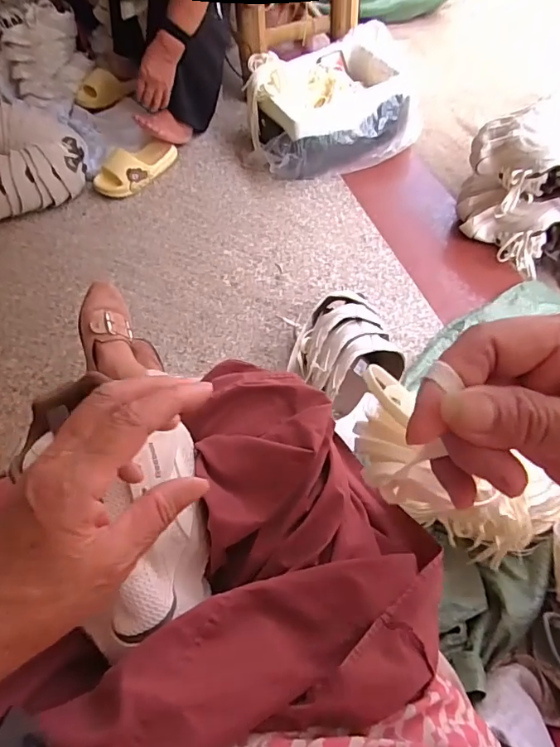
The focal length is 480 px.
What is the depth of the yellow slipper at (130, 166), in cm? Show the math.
Opposite edges: (98, 193), (165, 142)
Real size parallel to the image plane ~ 22.6 cm
Size in the image = sqrt((165 - 98)**2 + (193 - 142)**2) = 84 px
Distance = focal length * real size / size in the image = 480 * 22.6 / 84 = 129.1 cm
